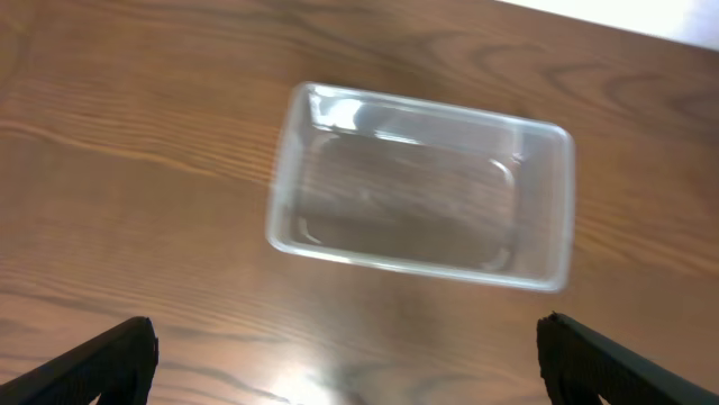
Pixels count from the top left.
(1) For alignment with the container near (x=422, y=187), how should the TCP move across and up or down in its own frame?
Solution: 83 mm right, 126 mm down
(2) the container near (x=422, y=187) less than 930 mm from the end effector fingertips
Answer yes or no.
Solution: yes
